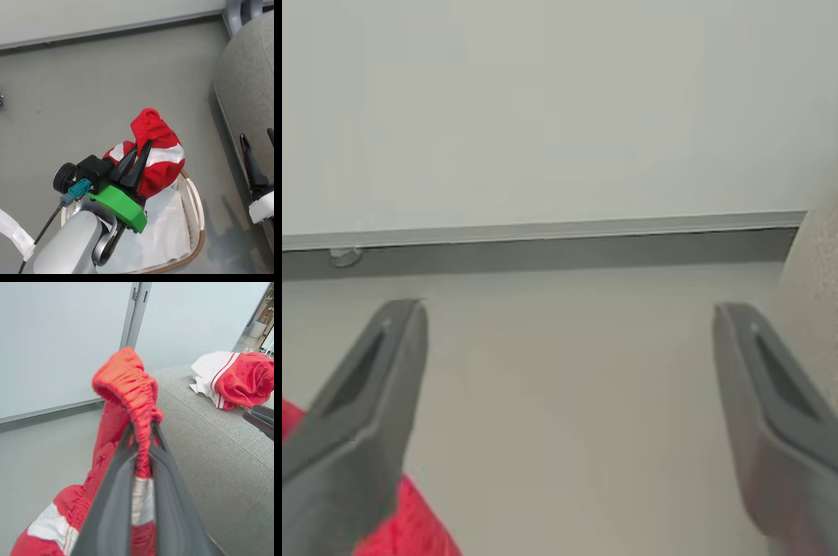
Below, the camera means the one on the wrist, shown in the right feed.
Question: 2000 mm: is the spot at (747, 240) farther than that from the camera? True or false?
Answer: false

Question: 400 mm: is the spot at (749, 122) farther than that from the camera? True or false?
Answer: true

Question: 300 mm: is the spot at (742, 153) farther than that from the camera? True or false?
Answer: true

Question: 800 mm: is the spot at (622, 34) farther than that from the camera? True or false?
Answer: false

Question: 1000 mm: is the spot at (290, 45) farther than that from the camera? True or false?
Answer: false

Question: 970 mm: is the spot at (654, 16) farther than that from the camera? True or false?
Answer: false

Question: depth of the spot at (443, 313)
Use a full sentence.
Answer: Looking through the camera, the spot at (443, 313) is about 809 mm away.

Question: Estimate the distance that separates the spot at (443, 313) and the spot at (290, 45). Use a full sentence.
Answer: In the real scene, the spot at (443, 313) and the spot at (290, 45) are separated by 325 mm, point to point.

